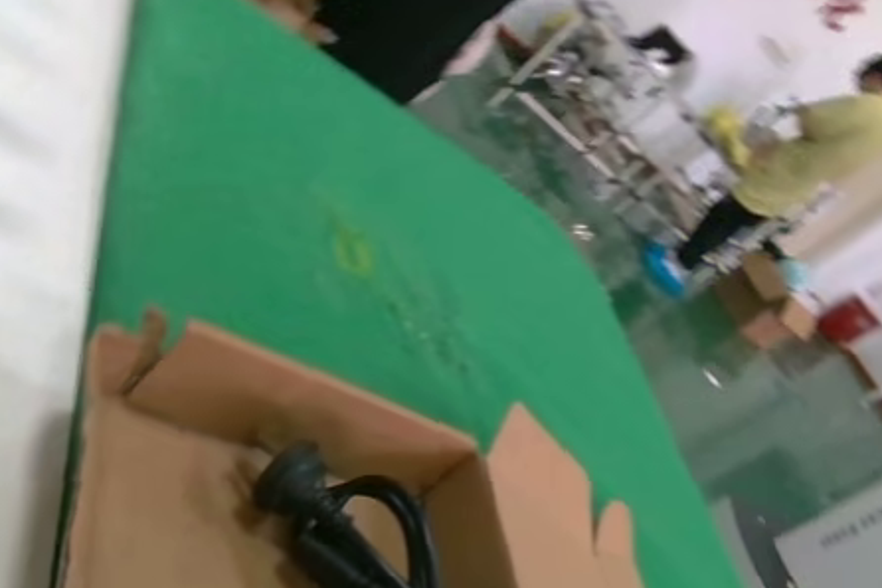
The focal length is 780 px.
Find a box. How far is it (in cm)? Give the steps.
Position in the image: (758, 297)
Edge pixels: (736, 269), (789, 338)
Size in the image = sqrt((789 - 736)^2 + (338 - 269)^2) = 87 px
True size ≈ 58.5 cm
Distance from the camera = focal length * true size / size in the image = 780 * 58.5 / 87 = 524.5 cm
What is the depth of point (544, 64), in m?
4.791
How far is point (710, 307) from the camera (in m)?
5.007
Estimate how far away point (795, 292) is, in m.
5.241
